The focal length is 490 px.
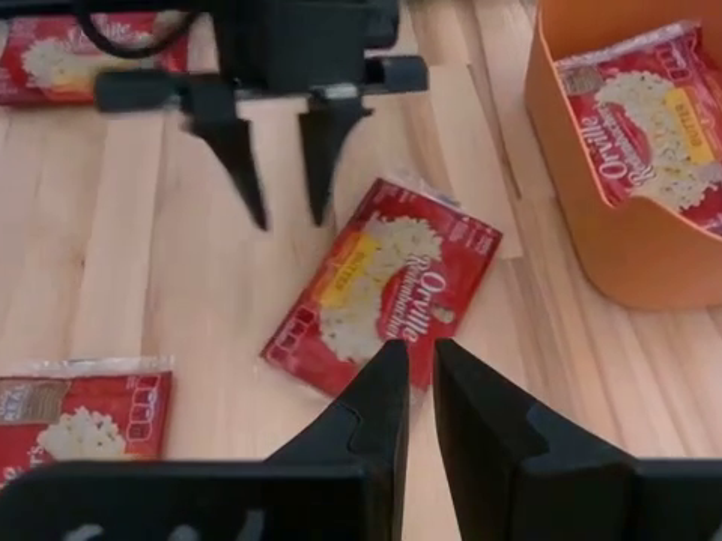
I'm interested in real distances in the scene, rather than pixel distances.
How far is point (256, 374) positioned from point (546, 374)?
189mm

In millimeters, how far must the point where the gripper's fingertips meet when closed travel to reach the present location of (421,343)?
206

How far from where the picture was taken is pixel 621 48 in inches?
14.22

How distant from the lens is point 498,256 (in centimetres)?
35.4

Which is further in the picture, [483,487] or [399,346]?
[399,346]

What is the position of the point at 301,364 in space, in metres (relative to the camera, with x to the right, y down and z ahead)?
(-0.037, 0.059, 0.306)

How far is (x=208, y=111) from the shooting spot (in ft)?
0.799

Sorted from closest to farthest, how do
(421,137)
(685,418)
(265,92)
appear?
(265,92)
(685,418)
(421,137)

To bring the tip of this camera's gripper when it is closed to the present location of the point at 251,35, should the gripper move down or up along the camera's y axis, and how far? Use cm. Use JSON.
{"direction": "up", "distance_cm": 13.1}

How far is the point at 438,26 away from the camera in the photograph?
0.471 meters

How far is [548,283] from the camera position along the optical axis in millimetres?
344

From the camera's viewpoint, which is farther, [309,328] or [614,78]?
[614,78]

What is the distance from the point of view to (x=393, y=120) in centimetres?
41.5

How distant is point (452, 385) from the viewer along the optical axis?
89 mm

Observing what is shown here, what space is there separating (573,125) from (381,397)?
0.296 metres

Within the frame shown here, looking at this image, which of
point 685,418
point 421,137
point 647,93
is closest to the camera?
point 685,418

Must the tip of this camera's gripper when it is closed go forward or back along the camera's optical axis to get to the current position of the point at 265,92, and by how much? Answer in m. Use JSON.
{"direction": "forward", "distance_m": 0.144}

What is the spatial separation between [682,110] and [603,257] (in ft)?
0.397

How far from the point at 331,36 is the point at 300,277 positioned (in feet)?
0.558

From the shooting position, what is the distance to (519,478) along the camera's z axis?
2.39 inches

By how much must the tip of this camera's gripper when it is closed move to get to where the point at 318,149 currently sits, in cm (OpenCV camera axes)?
(-4.0, -9.1, 18.1)

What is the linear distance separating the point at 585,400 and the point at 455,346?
0.817ft

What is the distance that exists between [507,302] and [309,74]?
0.657ft

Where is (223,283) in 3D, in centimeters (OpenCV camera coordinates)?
(-9.6, 0.9, 34.6)

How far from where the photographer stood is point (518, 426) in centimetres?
6.6

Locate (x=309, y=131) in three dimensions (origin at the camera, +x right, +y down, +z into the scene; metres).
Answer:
(-0.031, -0.084, 0.295)
